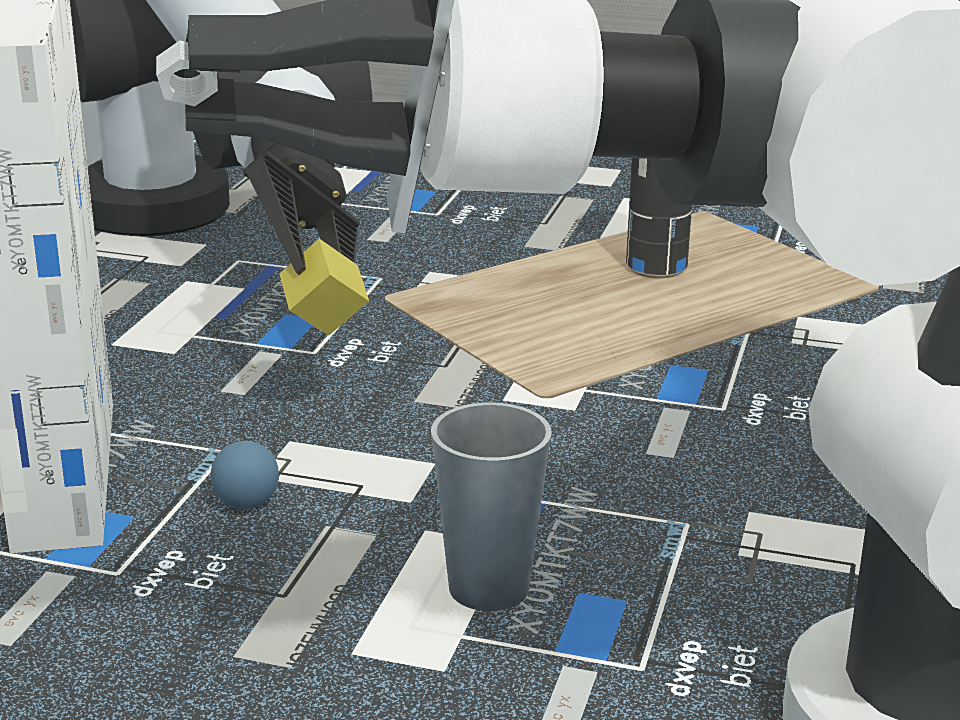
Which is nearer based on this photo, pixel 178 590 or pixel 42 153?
pixel 42 153

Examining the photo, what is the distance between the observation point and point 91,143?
3.781 metres

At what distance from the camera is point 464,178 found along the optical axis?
556 mm

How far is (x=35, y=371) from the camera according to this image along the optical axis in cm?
87.6

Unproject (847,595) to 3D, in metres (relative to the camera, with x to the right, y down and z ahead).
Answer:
(0.213, 0.137, 0.894)

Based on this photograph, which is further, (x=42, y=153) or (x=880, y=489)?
(x=42, y=153)

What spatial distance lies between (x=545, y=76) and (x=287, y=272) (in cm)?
50.8

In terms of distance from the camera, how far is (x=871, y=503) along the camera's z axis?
704 mm

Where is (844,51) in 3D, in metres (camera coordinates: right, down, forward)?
(0.126, -0.107, 0.534)

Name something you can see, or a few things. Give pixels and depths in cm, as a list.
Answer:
- nut [186, 86]: 55.2 cm
- cup [490, 499]: 83.6 cm

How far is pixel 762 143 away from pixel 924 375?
0.180 meters

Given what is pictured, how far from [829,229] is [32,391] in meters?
0.504

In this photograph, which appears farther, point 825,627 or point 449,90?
point 825,627

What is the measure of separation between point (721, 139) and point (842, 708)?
32.6cm

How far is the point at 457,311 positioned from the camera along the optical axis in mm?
1245

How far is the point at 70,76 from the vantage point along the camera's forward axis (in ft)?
3.078

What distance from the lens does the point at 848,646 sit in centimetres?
79.2

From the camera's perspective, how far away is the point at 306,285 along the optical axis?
1000 mm
